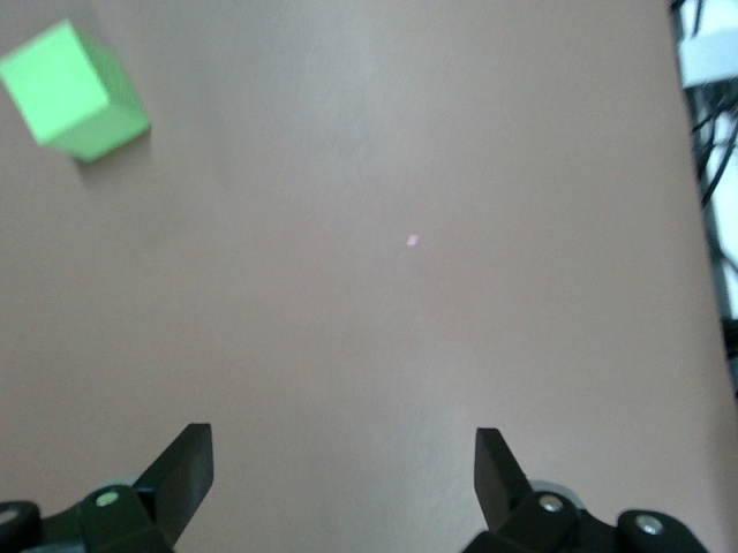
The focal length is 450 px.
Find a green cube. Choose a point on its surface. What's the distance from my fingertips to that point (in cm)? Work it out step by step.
Where the fingertips would meet: at (344, 450), depth ≈ 16.4 cm
Green cube: at (72, 90), depth ≈ 31.1 cm
Forward = object depth − fingertip depth = 31.1 − 16.4 = 14.7 cm
Right of the fingertips ≈ -20.1 cm
Down from the fingertips ≈ -19.6 cm
Total distance = √(forward² + right² + down²) = √(14.7² + (-20.1)² + (-19.6)²) = 31.7 cm
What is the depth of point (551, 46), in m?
0.38
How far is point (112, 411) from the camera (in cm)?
38.9
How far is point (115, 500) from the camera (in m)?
0.10
